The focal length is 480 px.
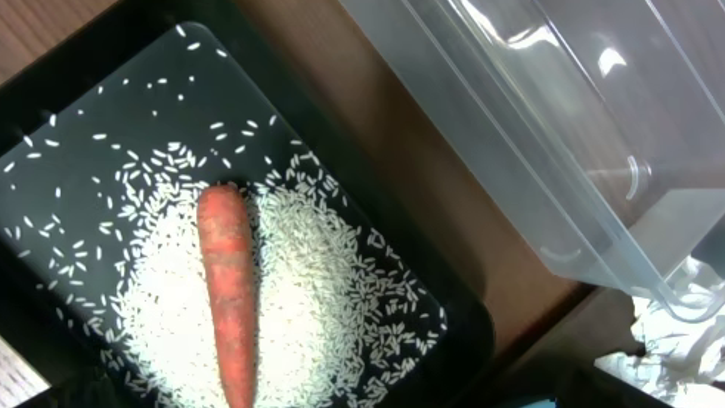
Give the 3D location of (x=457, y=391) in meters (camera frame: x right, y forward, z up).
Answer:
(0.056, 0.285, -0.111)

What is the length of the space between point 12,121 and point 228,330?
155mm

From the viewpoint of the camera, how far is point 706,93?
0.966ft

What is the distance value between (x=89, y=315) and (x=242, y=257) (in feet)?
0.295

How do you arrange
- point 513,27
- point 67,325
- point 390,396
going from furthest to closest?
1. point 513,27
2. point 390,396
3. point 67,325

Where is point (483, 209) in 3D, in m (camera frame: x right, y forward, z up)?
(0.079, 0.324, -0.004)

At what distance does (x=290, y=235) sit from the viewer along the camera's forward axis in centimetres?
28.3

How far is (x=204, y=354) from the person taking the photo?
0.870ft

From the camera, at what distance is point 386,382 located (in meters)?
0.296

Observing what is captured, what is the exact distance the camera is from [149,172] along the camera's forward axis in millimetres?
262

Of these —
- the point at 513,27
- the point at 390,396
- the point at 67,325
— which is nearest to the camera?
the point at 67,325

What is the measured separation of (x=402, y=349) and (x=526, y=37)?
0.224 m

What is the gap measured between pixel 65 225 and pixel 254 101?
125mm

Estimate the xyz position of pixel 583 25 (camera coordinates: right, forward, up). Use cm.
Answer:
(14.3, 32.4, 11.5)

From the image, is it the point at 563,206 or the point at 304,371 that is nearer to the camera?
the point at 563,206

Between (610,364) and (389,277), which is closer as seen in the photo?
(389,277)

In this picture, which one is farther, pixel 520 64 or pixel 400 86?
pixel 520 64

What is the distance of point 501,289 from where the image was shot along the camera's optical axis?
12.78 inches

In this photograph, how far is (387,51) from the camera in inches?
11.61

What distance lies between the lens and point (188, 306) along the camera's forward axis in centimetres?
26.4

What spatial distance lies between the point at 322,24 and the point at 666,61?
0.207 metres

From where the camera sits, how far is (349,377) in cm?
28.9

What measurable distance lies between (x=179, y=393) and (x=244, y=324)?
56 mm
